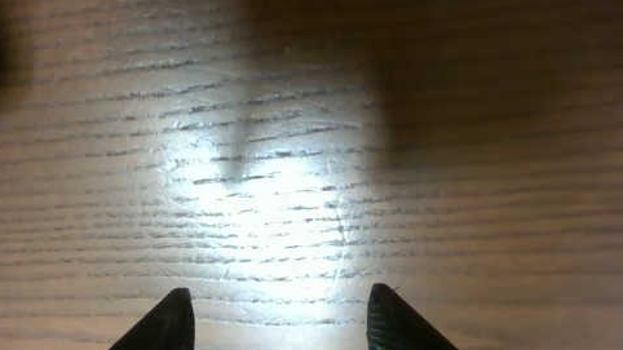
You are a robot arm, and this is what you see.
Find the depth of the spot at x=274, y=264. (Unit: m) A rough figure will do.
approx. 0.13 m
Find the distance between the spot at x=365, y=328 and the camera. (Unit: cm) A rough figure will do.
approx. 14 cm
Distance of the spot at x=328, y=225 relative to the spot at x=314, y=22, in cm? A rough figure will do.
approx. 6 cm
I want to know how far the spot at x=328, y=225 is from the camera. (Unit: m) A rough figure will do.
approx. 0.12 m
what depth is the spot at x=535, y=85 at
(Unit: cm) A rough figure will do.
approx. 10 cm
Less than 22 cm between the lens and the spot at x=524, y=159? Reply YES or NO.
YES
